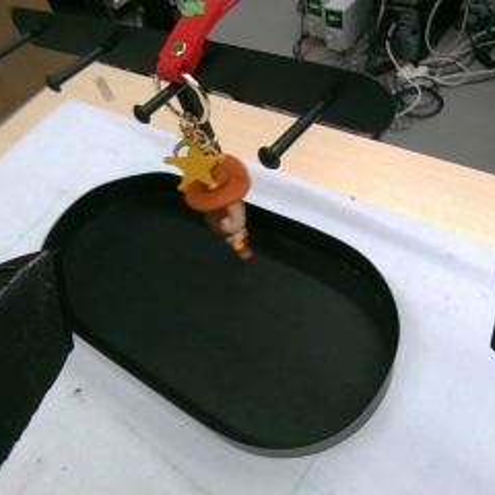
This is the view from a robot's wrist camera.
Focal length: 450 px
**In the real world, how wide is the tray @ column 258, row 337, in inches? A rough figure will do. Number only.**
6

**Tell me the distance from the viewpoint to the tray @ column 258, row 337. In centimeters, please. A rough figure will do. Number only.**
32

